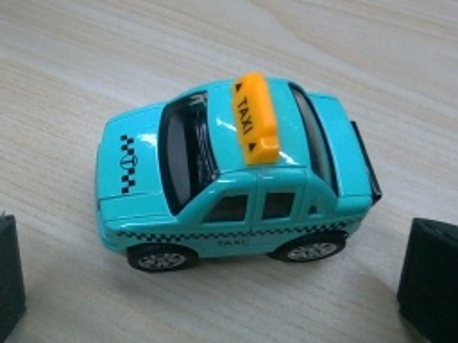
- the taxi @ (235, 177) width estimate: 4.0 cm
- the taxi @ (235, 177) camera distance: 7.6 cm
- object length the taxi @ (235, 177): 6.2 cm
